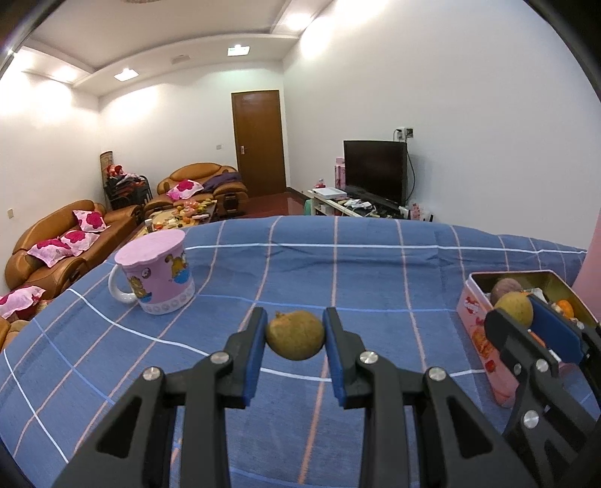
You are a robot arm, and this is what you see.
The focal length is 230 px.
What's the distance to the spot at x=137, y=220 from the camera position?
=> 271.8 centimetres
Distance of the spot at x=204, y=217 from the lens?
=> 177.7 centimetres
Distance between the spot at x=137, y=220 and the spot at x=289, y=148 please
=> 293.1 centimetres
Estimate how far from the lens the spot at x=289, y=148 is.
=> 398.4 centimetres
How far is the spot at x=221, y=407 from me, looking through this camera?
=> 6.1 centimetres
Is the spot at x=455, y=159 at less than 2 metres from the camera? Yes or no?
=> yes
